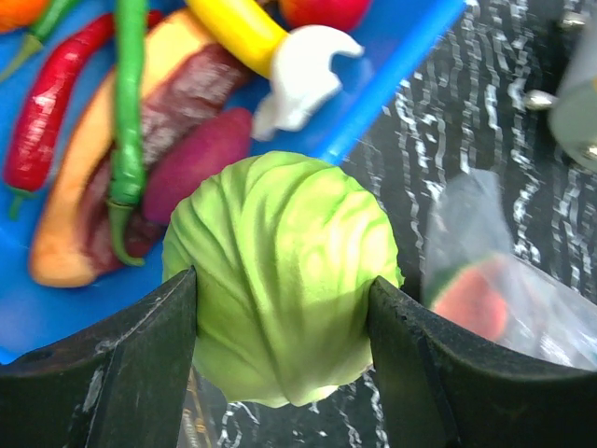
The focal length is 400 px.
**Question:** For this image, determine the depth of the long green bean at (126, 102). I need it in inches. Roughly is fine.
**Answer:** 10 inches

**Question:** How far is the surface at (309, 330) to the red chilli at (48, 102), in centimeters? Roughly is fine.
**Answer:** 23 centimeters

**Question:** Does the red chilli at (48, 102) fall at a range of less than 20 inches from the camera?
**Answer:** yes

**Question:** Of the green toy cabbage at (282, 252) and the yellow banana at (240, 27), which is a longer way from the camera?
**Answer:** the yellow banana

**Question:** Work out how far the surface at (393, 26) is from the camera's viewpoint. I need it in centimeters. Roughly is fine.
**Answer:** 29 centimeters

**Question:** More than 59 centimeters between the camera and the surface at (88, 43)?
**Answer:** no

